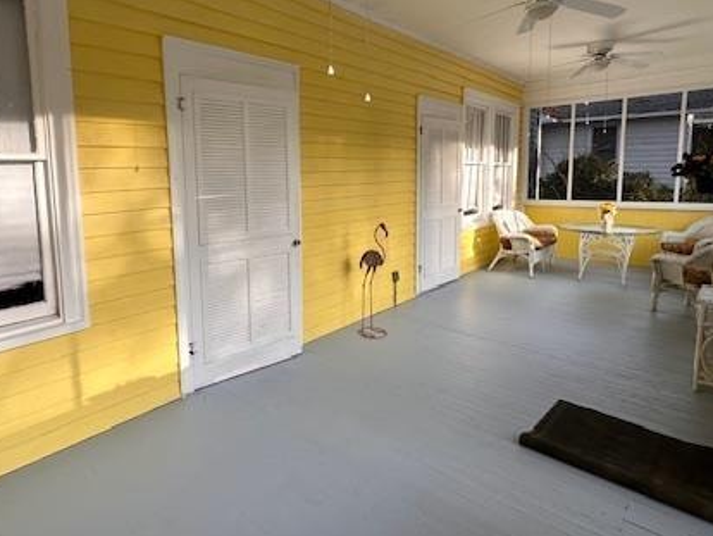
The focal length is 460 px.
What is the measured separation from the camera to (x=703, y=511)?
2095 mm

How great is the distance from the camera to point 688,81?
245 inches

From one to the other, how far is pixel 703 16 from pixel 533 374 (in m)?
3.69

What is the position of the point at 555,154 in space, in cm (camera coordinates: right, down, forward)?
(313, -186, 741)

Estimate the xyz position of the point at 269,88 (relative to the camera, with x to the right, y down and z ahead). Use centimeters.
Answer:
(-62, -127, 305)

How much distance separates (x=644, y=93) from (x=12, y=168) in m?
7.55

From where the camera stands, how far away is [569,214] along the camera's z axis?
7310 millimetres

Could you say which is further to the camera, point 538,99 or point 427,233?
point 538,99

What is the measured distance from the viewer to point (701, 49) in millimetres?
5375

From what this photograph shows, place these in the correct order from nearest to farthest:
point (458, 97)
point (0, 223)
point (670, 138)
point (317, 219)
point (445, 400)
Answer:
point (0, 223)
point (445, 400)
point (317, 219)
point (458, 97)
point (670, 138)

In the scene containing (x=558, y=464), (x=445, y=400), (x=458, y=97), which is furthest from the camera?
(x=458, y=97)

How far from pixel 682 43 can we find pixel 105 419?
651cm

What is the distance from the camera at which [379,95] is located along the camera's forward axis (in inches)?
164

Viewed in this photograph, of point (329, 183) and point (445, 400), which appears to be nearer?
point (445, 400)

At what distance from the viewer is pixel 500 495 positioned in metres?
2.18

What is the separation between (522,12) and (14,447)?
15.6 ft

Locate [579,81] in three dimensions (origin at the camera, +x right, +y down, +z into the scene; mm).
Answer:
(3203, -2735, 6663)

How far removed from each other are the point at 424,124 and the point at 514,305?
2083 mm

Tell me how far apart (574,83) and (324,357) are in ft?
18.9

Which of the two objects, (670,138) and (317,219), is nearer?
(317,219)

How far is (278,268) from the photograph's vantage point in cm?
341

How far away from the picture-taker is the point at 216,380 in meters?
3.08

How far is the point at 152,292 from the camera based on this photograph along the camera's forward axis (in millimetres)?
2622
